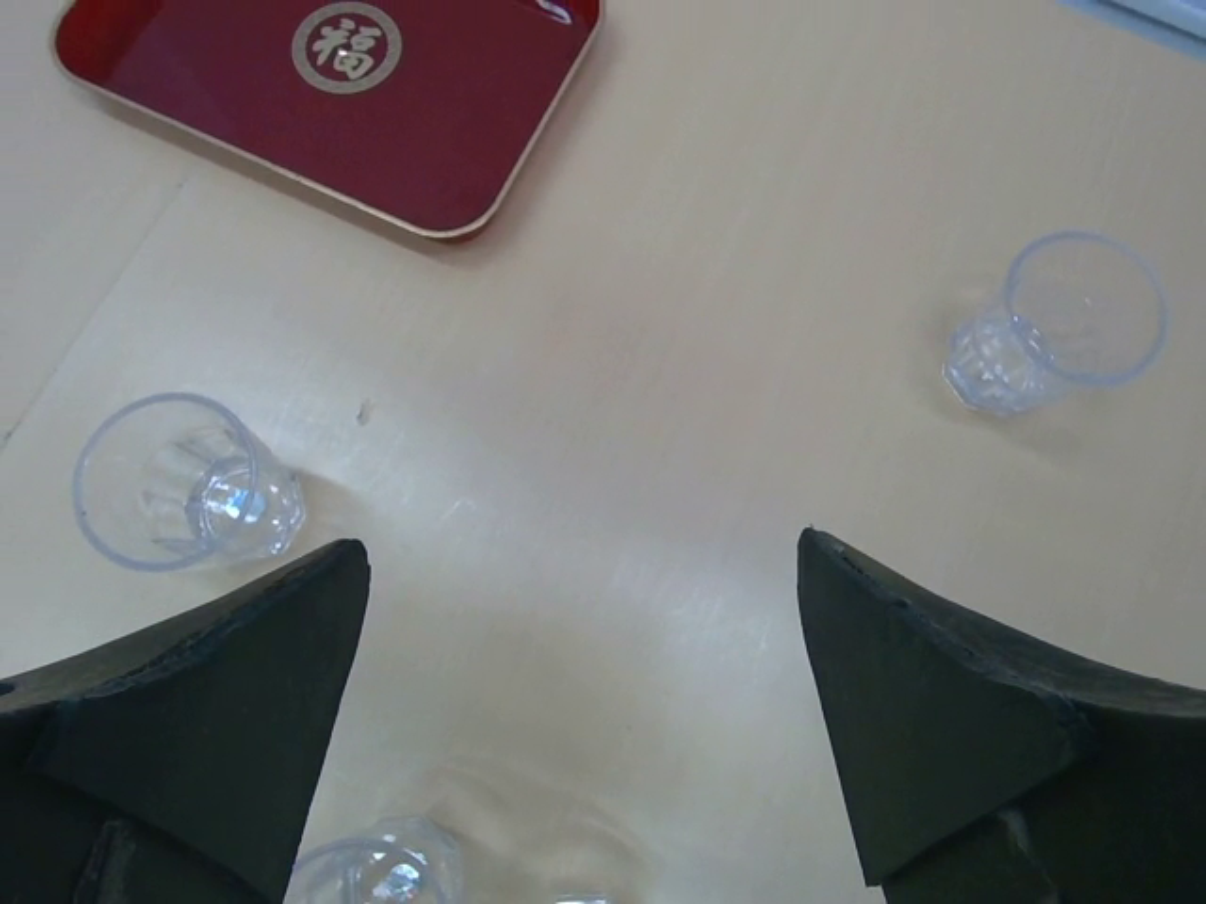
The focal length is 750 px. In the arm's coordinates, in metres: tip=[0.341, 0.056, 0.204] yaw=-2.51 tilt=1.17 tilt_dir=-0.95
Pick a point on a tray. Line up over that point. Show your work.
Tray: at (340, 104)
Where the gripper would land: (581, 624)
Offset right in the picture ~ -0.121 m
Offset up in the picture ~ 0.253 m
Picture right, in the arm's axes = (cos(yaw), sin(yaw)) = (cos(-2.51), sin(-2.51)) = (-0.807, -0.590)
Picture up, in the arm's axes = (-sin(yaw), cos(yaw)) = (0.590, -0.807)
Move = offset right * picture right + offset up * picture up = -0.121 * (-0.807, -0.590) + 0.253 * (0.590, -0.807) = (0.247, -0.133) m
New position = tip + move = (0.341, 0.056) + (0.247, -0.133) = (0.588, -0.077) m
Distance to move = sqrt(0.247**2 + (-0.133)**2) = 0.281 m
Lined up before moving (within 0.02 m)? 0.281 >= 0.02, so no
